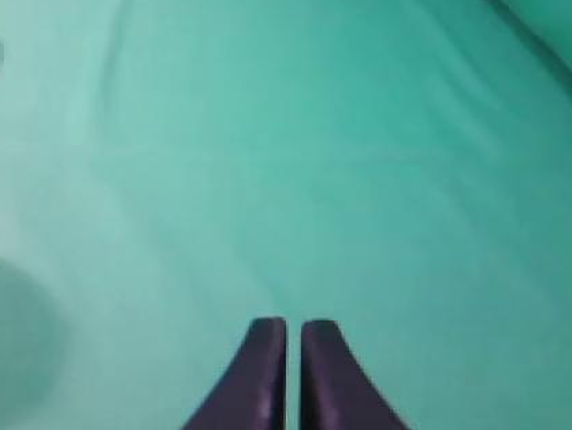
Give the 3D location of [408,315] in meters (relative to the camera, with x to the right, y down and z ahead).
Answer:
(0.056, 0.046, 0.311)

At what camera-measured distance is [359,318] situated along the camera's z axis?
0.309 m

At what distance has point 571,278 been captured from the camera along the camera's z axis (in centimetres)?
33.2

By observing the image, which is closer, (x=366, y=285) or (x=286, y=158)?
(x=366, y=285)

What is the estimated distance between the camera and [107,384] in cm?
28.0

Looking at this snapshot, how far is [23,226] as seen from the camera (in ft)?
1.146

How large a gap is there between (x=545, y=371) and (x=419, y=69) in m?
0.264

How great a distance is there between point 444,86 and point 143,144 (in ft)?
0.701

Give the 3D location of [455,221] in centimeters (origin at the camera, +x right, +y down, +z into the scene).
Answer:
(9.1, 0.3, 36.2)

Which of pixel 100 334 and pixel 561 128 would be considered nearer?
pixel 100 334

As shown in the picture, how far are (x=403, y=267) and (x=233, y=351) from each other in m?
0.096

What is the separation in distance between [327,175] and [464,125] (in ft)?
0.353

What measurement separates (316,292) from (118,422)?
0.347 ft

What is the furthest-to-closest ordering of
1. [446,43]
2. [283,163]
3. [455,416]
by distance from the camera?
[446,43], [283,163], [455,416]

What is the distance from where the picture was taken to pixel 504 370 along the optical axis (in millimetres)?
290

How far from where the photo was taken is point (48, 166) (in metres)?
0.388

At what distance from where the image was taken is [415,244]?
0.348 meters

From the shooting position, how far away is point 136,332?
0.300 metres

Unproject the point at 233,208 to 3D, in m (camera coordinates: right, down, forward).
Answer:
(-0.029, -0.003, 0.365)

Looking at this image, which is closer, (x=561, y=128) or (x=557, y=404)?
(x=557, y=404)

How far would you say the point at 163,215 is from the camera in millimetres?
359

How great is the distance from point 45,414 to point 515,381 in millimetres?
191

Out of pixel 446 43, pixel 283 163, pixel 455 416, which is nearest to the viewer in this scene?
pixel 455 416
